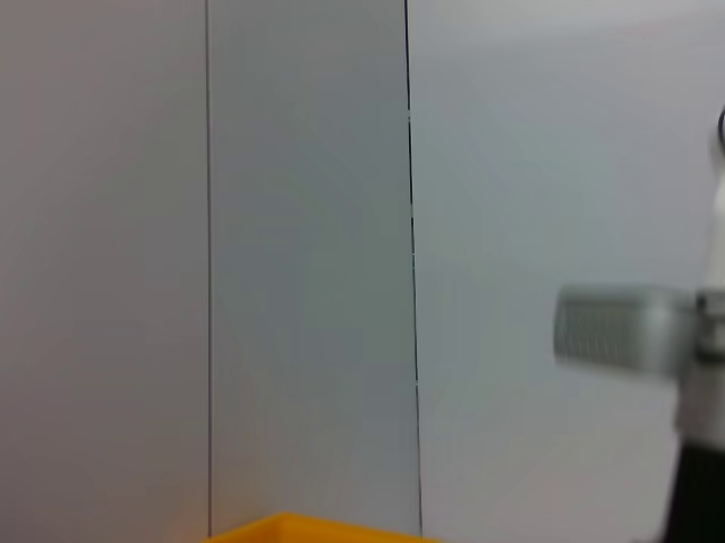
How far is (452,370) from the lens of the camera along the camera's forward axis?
0.929 metres

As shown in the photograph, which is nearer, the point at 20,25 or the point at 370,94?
the point at 20,25

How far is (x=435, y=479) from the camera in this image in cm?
93.2

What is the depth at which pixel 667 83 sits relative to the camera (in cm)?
82.2

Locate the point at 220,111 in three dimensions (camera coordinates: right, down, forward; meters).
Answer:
(-0.123, -0.150, 0.635)

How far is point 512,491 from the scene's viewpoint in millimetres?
886

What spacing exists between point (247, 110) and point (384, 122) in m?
0.283

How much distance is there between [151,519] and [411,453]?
45.9 centimetres

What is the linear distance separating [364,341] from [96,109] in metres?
0.424

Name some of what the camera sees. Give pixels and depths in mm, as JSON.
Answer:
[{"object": "pale grey panelled wall", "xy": [307, 226], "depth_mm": 740}]

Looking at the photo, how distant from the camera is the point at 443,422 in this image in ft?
3.055

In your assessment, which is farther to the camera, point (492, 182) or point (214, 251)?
point (492, 182)

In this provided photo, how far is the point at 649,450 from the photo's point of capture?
818mm

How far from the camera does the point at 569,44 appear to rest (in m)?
0.874

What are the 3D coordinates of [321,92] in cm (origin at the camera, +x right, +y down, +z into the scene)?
(-3.8, -20.7, 78.4)

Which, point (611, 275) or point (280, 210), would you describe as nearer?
point (280, 210)

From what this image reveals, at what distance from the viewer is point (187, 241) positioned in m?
0.586

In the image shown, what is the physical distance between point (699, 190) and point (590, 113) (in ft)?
0.516
